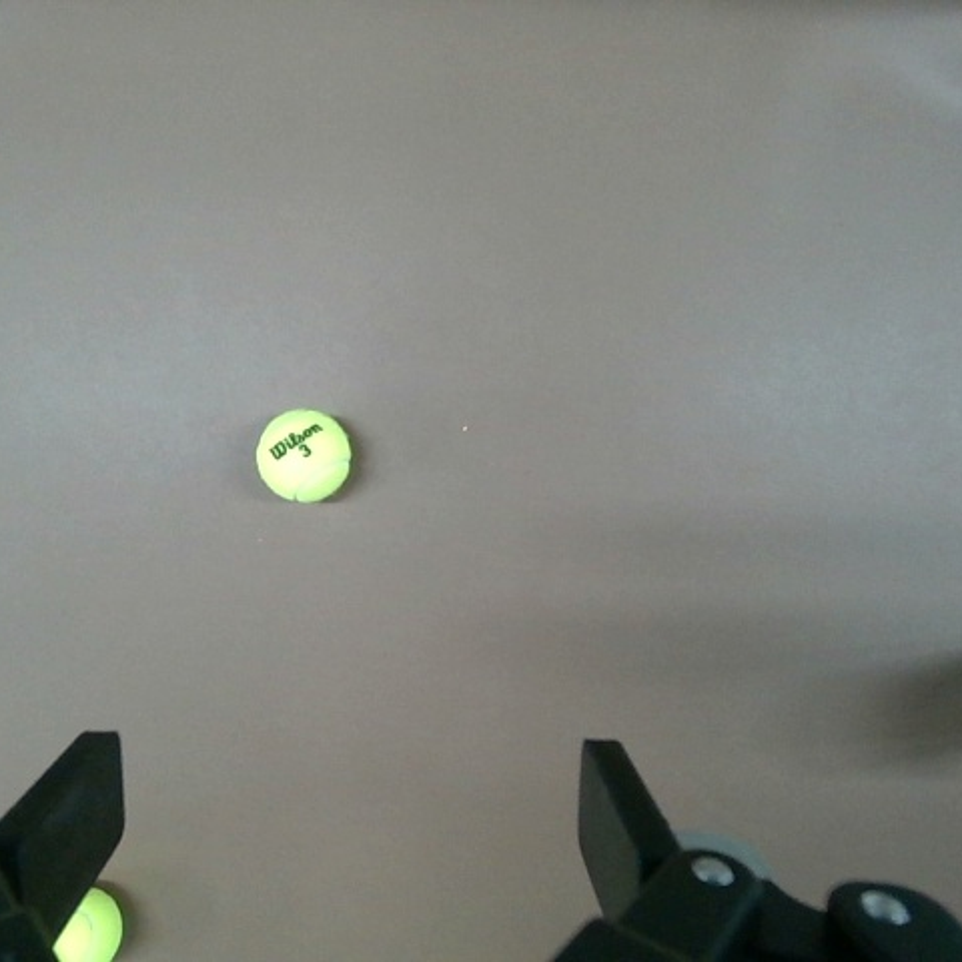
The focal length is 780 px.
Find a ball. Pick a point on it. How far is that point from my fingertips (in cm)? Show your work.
Where the fingertips would meet: pixel (352, 783), depth ≈ 16.4 cm
Ball: pixel (303, 449), depth ≈ 55.1 cm
Ahead = object depth − fingertip depth = 55.1 − 16.4 = 38.7 cm
Right of the fingertips ≈ -5.9 cm
Down from the fingertips ≈ -9.0 cm
Total distance = √(ahead² + right² + down²) = √(38.7² + (-5.9)² + (-9.0)²) = 40.2 cm
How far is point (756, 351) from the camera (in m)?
0.593
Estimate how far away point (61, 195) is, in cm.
61.1
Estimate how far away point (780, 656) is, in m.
0.604
